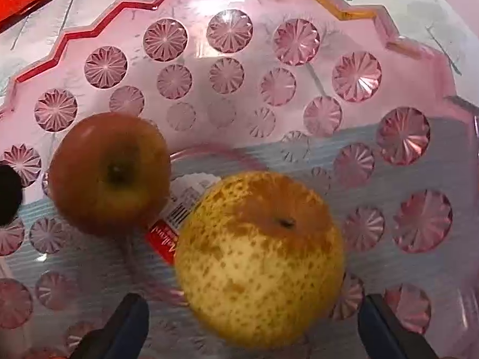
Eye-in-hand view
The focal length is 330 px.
**Estimate the pear's real width, not how big it looks in the image.**
6.2 centimeters

**Where along the depth axis is the pear, counting from the camera?**
10.2 centimeters

**Tell me the distance from the camera to the pink plate.**
12.7 centimeters

**Give me the direct distance from the pink plate seen at column 442, row 96 to the pear seen at column 260, row 259.**
11.0 centimeters

